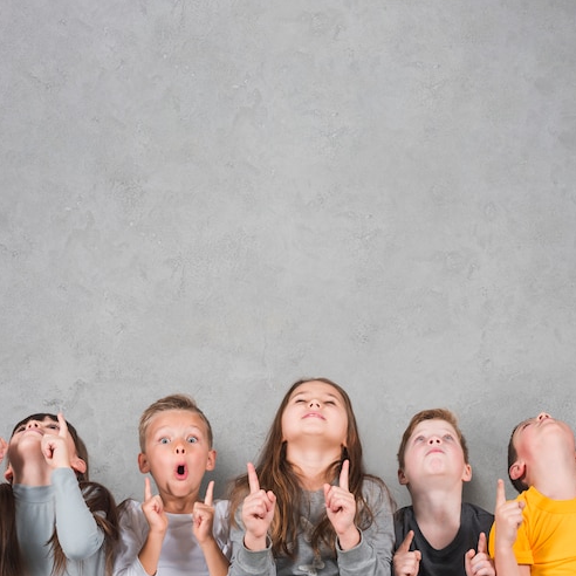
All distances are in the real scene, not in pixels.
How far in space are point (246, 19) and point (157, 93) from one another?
0.31 meters

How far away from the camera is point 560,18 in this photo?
110 inches

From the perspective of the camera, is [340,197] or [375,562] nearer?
[375,562]

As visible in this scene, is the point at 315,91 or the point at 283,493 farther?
the point at 315,91

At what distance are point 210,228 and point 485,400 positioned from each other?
2.79ft

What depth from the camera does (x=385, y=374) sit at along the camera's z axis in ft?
8.67

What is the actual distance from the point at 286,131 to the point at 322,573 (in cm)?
117

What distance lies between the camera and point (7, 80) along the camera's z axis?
8.84ft

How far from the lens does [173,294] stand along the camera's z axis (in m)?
2.64

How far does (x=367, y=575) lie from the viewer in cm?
203

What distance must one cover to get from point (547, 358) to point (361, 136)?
770 millimetres

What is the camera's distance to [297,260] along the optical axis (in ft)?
8.76

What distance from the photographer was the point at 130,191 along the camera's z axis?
8.75 ft

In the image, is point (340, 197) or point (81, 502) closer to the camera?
point (81, 502)

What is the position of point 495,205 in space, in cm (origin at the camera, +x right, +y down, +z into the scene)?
(55, -22, 271)

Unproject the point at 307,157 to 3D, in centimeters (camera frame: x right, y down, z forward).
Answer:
(5, -35, 271)

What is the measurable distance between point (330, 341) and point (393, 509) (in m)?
0.51

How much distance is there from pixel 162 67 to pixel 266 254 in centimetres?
57

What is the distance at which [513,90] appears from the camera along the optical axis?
2751mm

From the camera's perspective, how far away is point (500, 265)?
268cm

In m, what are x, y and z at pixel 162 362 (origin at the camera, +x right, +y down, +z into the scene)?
(-0.32, 0.19, 2.62)
